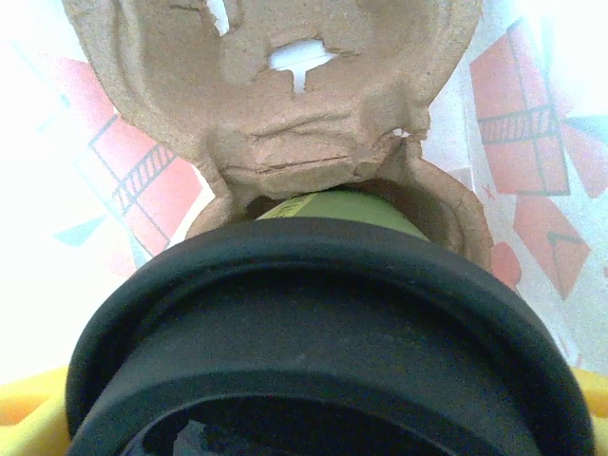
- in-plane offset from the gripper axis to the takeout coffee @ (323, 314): 0 cm right; 4 cm up
